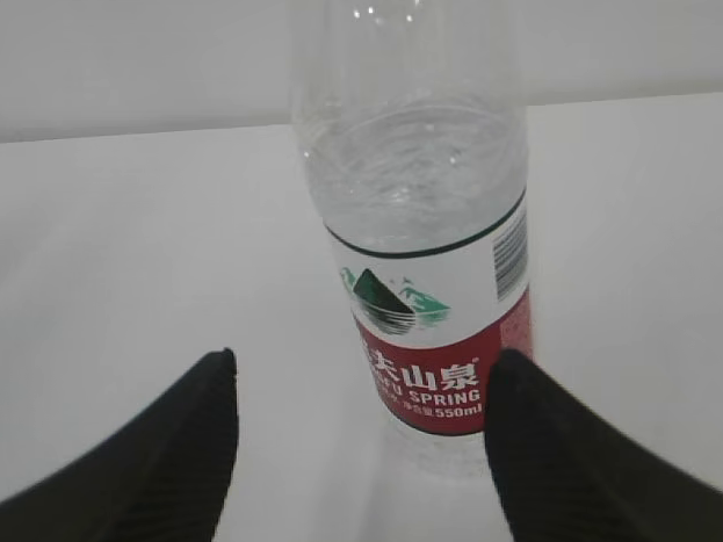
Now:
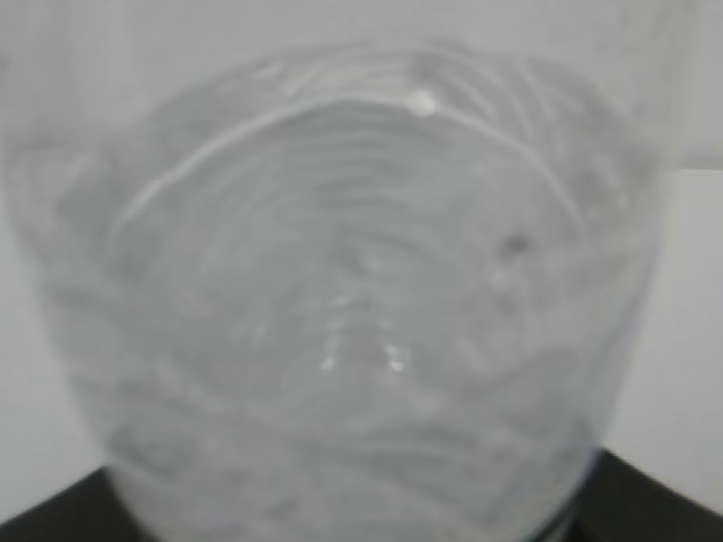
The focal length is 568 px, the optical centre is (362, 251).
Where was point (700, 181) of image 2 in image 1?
[668, 114]
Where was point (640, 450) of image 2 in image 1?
[605, 286]
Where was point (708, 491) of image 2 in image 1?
[646, 304]
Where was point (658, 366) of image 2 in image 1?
[623, 239]
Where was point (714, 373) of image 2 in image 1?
[659, 240]
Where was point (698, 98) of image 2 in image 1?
[668, 49]
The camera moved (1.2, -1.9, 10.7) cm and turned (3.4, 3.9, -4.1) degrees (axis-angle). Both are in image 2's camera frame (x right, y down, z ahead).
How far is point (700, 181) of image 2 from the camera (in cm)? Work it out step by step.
In image 1: (668, 114)
Lens distortion: small
Corrected for the turn = (668, 114) rotated by (-3.4, -3.9, 4.1) degrees = (624, 173)
Disparity in x = 624 − 700 = -76 px
Pixels from centre = 624 − 362 = 262 px
Depth = (focal length × move right − pixels from centre × move ahead) ÷ disparity = (568 × 1.2 − 262 × 10.7) ÷ (-76) = (681.6 − 2803.4) ÷ (-76) = -2121.8 ÷ (-76) = 27.9 cm
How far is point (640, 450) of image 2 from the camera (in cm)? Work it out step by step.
In image 1: (605, 286)
Lens distortion: small
Corrected for the turn = (605, 286) rotated by (-3.4, -3.9, 4.1) degrees = (558, 334)
Disparity in y = 334 − 450 = -116 px
Pixels from centre = 334 − 251 = 83 px
Depth = (focal length × move down − pixels from centre × move ahead) ÷ disparity = (568 × (-1.9) − 83 × 10.7) ÷ (-116) = (-1079.2 − 888.1) ÷ (-116) = -1967.3 ÷ (-116) = 17.0 cm
